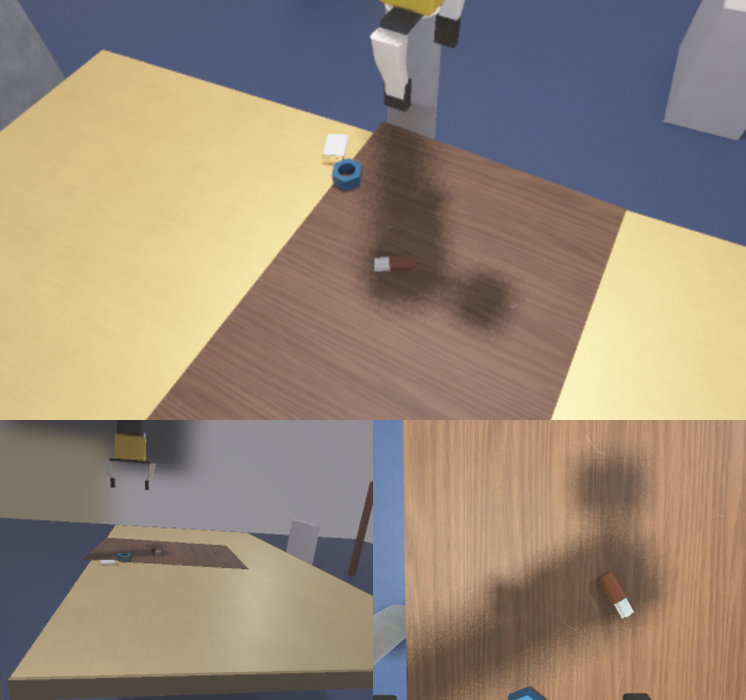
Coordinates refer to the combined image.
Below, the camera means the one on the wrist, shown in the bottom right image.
How far apart, point to point, are the plug near <616, 594> and the nut near <524, 699>? Answer: 4.7 in
Determine the distance from the surface at <699, 499> to the surface at <693, 590>. Answer: 3.2 in
Estimate the true distance between the surface at <557, 631> and the surface at <487, 620>. Answer: 2.5 in
From where this photo was taken, how far away is the plug near <616, 594>? Answer: 12.2 in
is the camera less than 6 in away from the surface at <576, 449>
Yes or no? Answer: No
